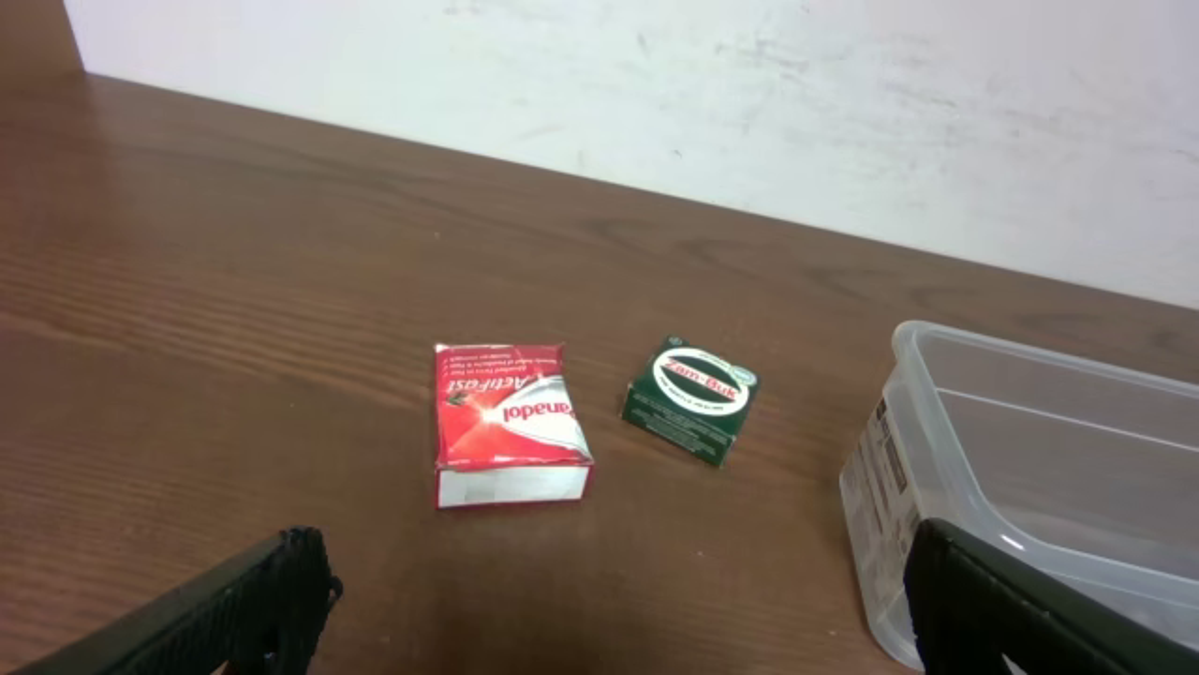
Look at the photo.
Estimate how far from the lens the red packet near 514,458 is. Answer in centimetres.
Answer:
26.7
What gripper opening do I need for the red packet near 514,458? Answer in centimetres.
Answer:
6.3
